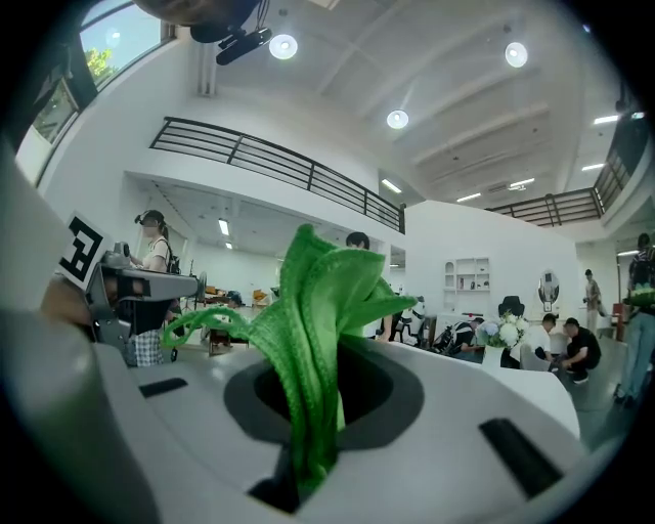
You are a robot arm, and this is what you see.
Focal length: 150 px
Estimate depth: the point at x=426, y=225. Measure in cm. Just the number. 345.4
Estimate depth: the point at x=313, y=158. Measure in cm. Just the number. 304.9
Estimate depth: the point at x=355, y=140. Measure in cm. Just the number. 357.5
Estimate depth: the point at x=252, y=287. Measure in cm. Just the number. 639.7
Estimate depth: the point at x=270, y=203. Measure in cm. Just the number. 225.2
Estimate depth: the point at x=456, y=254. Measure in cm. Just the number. 266.5
